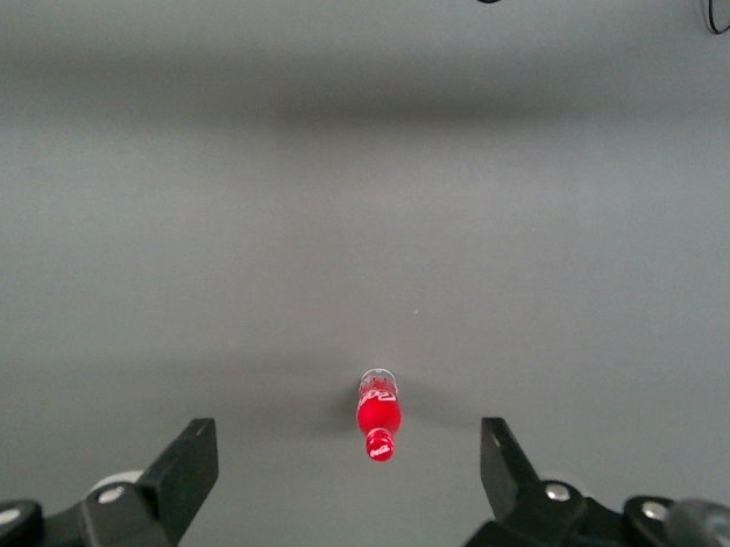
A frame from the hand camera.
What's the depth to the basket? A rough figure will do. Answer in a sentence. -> I can't tell, because I don't see any basket.
Is there a small red bottle in this image? Return a boolean. -> true
